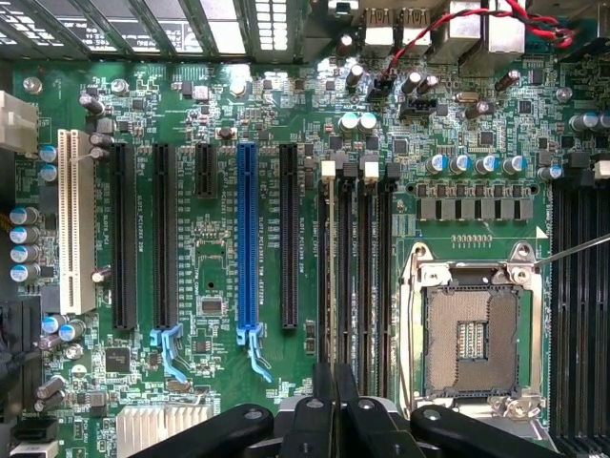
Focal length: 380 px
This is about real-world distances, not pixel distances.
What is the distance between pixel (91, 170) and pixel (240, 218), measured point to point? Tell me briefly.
7.8 cm or so.
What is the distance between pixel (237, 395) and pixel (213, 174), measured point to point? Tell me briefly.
11.4 cm or so.
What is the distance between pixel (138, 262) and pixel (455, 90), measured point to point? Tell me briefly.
18.7 cm or so.
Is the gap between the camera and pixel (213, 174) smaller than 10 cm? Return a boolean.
False
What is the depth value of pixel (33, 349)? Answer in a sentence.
It's 18.1 cm away.
